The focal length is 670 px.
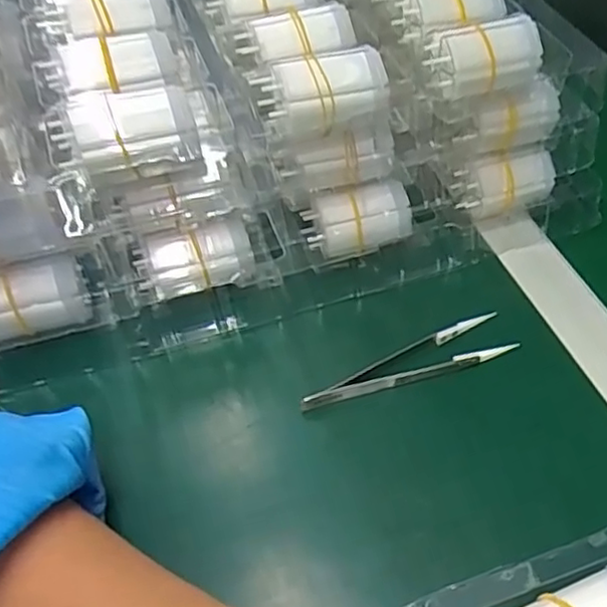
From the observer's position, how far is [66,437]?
0.956 ft

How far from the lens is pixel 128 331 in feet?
1.262

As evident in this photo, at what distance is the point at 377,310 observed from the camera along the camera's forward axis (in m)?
0.414

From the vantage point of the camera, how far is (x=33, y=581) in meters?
0.241

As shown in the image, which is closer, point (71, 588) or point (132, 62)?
point (71, 588)

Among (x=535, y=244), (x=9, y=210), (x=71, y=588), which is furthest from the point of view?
(x=535, y=244)

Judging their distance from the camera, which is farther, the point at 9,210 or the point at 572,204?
the point at 572,204

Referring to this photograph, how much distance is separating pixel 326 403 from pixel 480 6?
262 millimetres

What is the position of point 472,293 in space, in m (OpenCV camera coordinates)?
(0.106, -0.006, 0.406)

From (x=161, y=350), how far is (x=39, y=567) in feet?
0.530

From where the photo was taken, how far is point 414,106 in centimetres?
37.6

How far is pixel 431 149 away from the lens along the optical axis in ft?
1.202

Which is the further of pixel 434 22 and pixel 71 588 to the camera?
pixel 434 22

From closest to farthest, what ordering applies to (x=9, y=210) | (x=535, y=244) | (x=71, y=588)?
(x=71, y=588)
(x=9, y=210)
(x=535, y=244)

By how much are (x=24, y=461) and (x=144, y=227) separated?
163mm

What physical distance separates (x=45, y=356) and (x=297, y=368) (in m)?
0.141

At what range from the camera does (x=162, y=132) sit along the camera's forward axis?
34.6 centimetres

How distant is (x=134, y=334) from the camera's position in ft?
1.264

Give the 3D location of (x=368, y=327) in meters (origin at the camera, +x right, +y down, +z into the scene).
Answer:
(0.042, 0.015, 0.418)

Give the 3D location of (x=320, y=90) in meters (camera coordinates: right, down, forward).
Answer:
(0.011, -0.106, 0.353)

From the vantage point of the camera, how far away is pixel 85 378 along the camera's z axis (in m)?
0.389

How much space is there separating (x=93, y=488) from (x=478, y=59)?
29.4 centimetres

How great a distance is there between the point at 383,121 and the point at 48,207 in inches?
7.14
